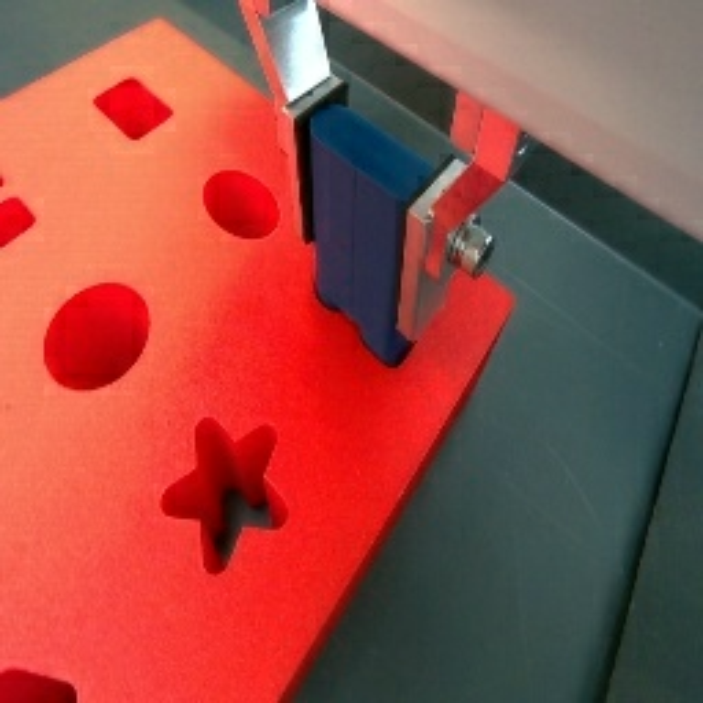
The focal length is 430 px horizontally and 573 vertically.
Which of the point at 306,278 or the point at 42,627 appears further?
the point at 306,278

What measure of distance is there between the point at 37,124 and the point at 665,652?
30.3cm

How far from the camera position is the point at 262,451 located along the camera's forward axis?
0.483 ft

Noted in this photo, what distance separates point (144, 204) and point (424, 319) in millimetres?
124

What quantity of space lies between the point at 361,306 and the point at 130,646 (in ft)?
0.318

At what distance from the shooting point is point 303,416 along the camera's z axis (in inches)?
5.58

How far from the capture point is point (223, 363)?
0.148 m

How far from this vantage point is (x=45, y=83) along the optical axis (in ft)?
0.684

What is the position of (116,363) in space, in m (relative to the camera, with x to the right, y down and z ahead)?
(-0.096, 0.004, 0.181)

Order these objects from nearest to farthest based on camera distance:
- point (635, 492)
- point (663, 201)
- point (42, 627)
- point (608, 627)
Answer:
1. point (663, 201)
2. point (42, 627)
3. point (608, 627)
4. point (635, 492)

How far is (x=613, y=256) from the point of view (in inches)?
9.70

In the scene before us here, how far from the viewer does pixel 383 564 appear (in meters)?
0.170

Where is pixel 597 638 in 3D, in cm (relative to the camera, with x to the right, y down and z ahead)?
(9.7, 8.3, 16.3)

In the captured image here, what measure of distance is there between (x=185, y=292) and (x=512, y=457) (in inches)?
5.83

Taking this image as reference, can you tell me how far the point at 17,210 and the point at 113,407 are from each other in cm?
9.2

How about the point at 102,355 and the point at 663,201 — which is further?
the point at 102,355

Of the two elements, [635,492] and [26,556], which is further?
[635,492]

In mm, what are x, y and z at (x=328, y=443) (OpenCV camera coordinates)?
(-5, 22, 138)

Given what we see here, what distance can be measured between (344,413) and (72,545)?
8.5 cm

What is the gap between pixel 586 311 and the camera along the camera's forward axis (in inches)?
9.03

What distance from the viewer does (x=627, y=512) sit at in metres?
0.184

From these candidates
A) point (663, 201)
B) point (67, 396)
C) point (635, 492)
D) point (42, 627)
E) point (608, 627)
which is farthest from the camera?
point (635, 492)

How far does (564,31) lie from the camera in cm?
6.1
